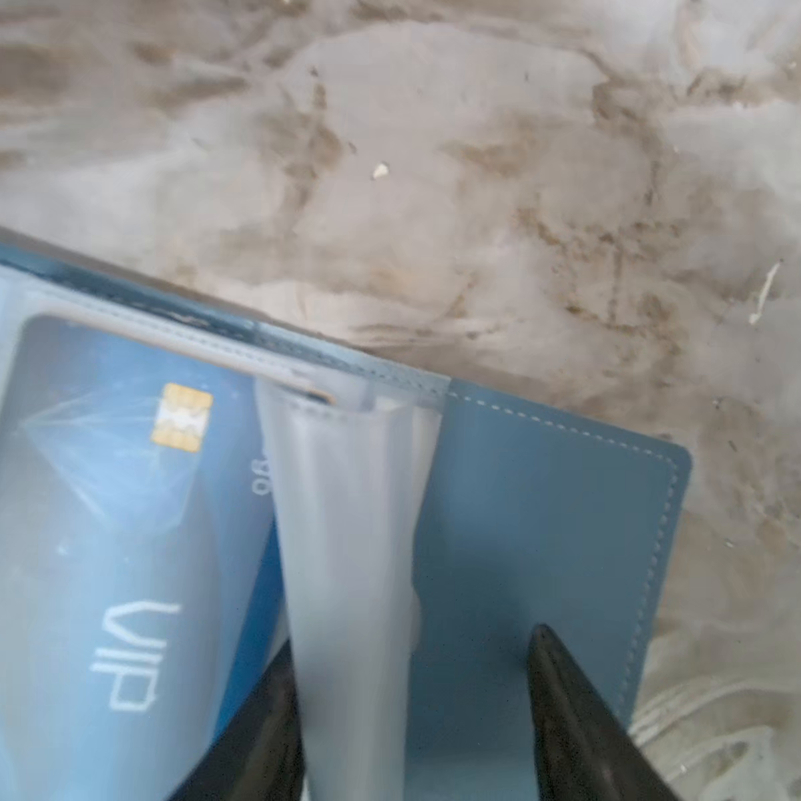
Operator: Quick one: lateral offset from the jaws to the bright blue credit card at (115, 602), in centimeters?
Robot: left by 5.8 centimeters
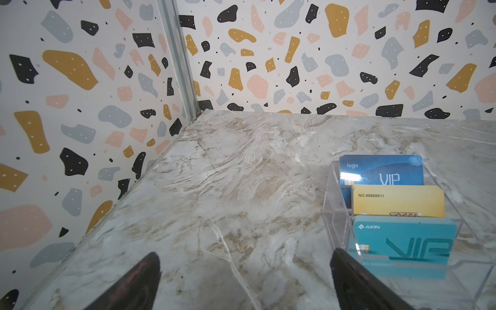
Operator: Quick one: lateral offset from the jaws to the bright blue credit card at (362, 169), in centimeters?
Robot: right by 13.2 centimeters
